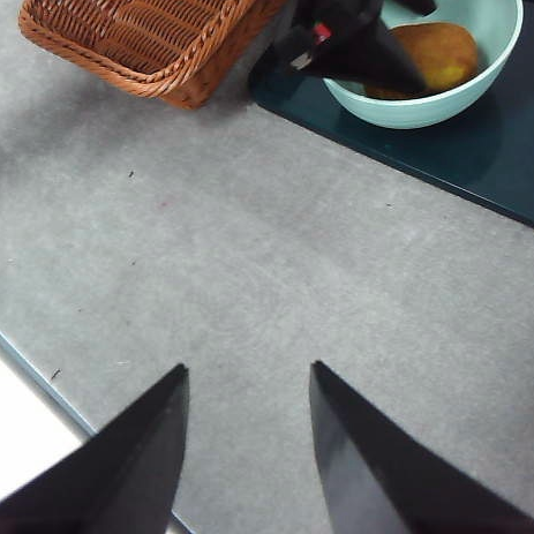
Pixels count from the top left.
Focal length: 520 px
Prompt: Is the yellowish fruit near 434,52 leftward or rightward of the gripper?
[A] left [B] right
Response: [B] right

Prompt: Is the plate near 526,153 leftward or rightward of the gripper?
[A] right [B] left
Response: [A] right

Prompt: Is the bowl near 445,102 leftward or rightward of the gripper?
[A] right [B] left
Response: [A] right

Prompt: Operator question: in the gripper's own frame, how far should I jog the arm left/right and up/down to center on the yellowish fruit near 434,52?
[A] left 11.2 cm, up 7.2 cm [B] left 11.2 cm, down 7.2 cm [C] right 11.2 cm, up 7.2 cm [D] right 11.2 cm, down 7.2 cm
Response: [C] right 11.2 cm, up 7.2 cm

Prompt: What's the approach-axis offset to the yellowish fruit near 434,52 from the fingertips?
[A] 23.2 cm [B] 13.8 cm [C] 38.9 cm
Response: [A] 23.2 cm

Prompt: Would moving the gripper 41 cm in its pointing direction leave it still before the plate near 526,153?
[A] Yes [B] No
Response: [B] No

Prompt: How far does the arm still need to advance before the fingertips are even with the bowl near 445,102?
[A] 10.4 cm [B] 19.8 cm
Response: [B] 19.8 cm

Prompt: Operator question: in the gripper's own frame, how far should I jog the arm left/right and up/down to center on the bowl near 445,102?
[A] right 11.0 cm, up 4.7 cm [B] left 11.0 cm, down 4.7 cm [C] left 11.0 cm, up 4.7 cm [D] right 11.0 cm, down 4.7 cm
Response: [A] right 11.0 cm, up 4.7 cm

